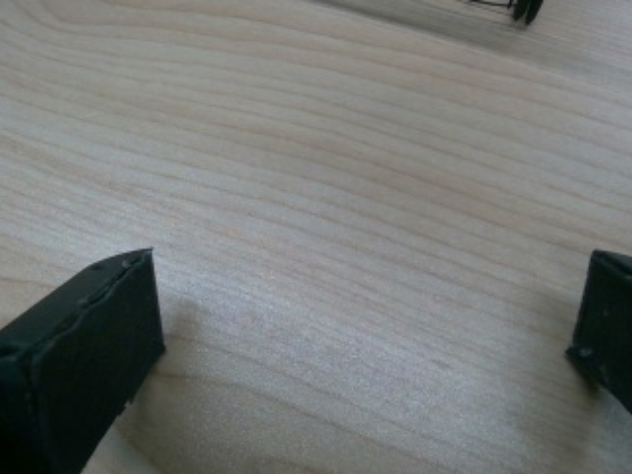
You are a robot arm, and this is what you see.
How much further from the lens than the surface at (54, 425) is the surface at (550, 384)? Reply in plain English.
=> Just about 3.5 cm.
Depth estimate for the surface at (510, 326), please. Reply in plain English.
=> Roughly 9.8 cm from the viewpoint.
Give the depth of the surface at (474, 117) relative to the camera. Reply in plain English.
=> Its depth is about 12.7 cm.
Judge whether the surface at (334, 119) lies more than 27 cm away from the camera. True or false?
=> False
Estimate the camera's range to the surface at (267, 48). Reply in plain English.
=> The camera is 14.1 cm from the surface at (267, 48).
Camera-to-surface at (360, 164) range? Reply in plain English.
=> The depth is 12.0 cm.
